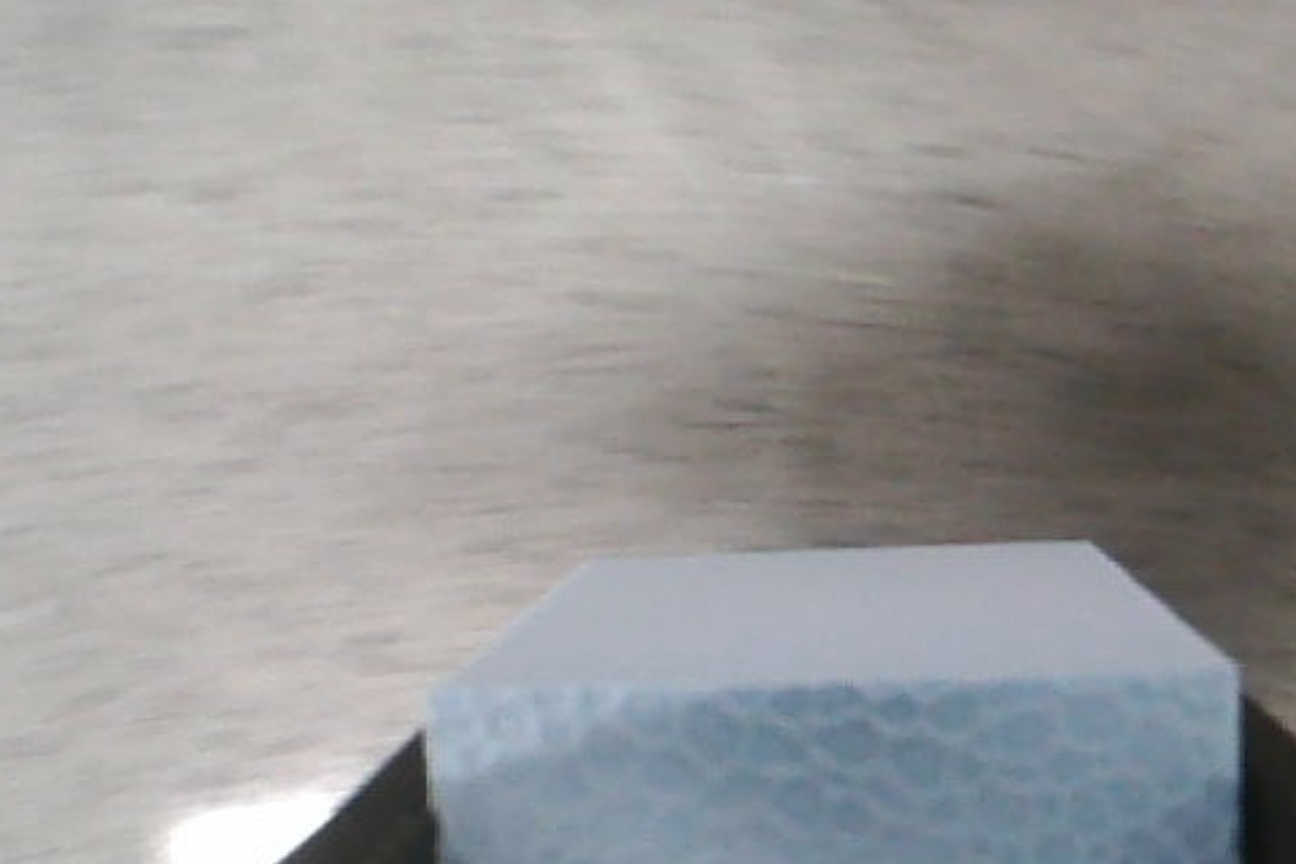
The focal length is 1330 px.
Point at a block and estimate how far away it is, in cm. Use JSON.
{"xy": [816, 827], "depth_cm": 10.1}
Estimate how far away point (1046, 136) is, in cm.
20.2
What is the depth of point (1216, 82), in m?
0.20
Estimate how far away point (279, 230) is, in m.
0.20
